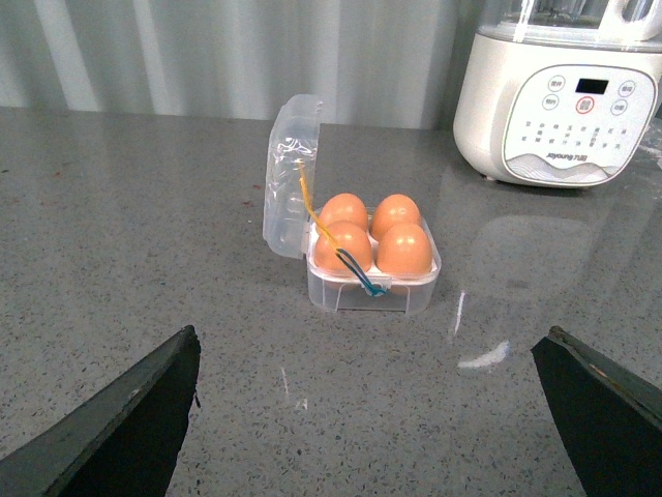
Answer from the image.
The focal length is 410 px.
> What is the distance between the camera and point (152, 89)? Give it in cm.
71.3 centimeters
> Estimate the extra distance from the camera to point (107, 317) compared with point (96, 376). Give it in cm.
4.3 centimeters
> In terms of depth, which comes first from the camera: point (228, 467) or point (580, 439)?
point (580, 439)
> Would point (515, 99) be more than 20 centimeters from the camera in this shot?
yes
